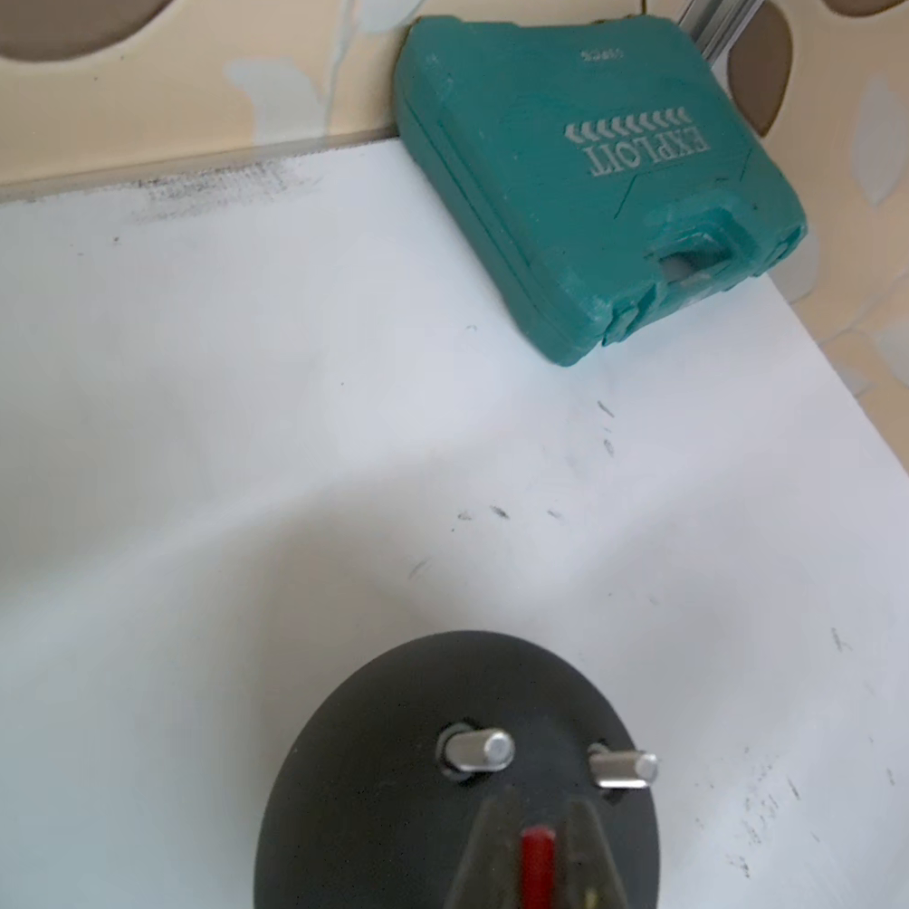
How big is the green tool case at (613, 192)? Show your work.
Actual size ≈ 18.9 cm
Edge pixels: (508, 24), (684, 304)
Size in the image = √((684 − 508)² + (304 − 24)²) = 331 px
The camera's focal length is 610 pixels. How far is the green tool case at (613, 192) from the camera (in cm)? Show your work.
Depth = focal length × actual size ÷ size in the image = 610 × 18.9 ÷ 331 = 34.8 cm
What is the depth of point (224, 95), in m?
0.301
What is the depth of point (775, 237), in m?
0.413
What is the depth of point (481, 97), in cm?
33.0
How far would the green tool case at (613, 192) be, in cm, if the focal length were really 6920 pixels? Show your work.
Depth = focal length × actual size ÷ size in the image = 6920 × 18.9 ÷ 331 = 395.1 cm
